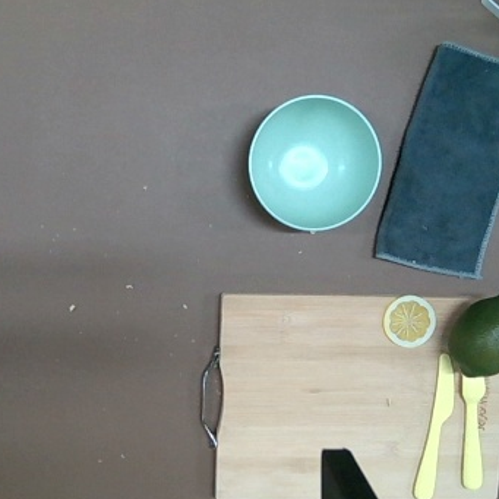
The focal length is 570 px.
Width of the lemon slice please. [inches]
about 2.3 in
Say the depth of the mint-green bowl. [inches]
about 23.6 in
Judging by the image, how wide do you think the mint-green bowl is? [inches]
about 5.2 in
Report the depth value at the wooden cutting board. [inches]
about 24.6 in
